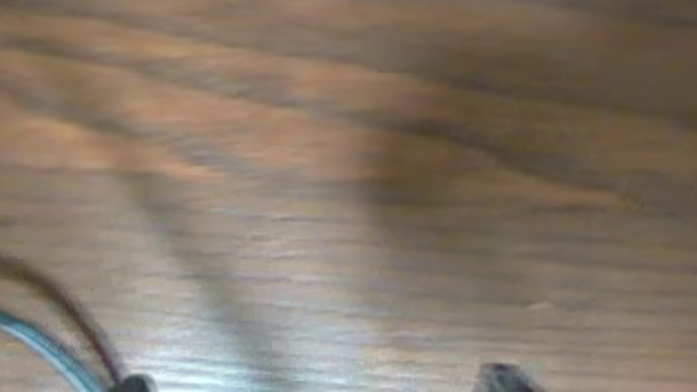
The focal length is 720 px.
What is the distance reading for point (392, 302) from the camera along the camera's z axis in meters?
0.186

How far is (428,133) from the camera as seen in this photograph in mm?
189

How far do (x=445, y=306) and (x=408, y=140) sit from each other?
4.4 cm

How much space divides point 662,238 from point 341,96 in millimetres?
89

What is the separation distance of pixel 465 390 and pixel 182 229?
0.084 meters

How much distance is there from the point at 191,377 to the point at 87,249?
4.5 cm

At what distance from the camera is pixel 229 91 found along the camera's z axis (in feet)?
0.633

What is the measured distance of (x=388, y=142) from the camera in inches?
7.47

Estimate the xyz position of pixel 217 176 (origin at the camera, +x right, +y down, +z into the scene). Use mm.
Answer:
(-35, -5, 191)

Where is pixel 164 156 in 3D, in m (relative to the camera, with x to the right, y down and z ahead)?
(-0.050, -0.011, 0.192)

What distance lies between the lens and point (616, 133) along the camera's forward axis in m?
0.187

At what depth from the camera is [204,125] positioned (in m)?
0.192

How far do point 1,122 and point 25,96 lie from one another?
1.0cm

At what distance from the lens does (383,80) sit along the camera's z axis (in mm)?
191

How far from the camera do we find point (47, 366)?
0.617 ft

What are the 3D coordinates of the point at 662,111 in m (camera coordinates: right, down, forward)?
(0.079, -0.021, 0.187)

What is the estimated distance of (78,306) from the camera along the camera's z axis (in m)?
0.189
